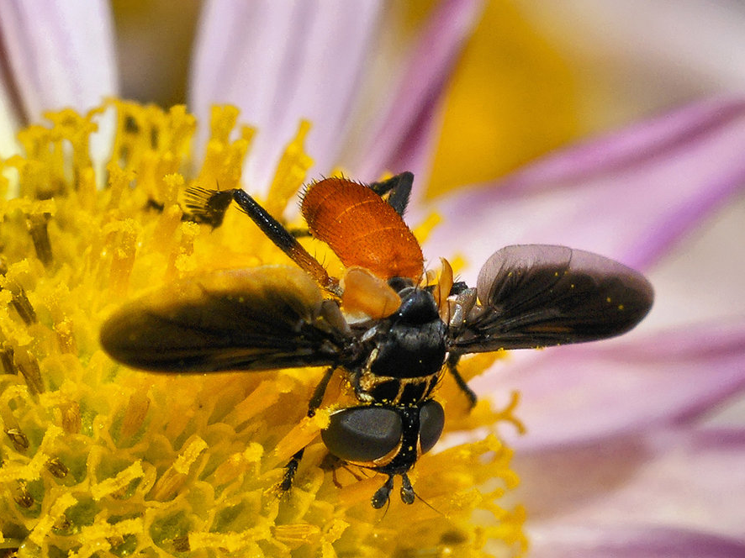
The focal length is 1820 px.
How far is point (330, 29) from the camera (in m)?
0.075
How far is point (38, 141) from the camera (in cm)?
6.4
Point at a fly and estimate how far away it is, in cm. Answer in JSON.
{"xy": [372, 318], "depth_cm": 5.3}
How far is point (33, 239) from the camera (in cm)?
6.0
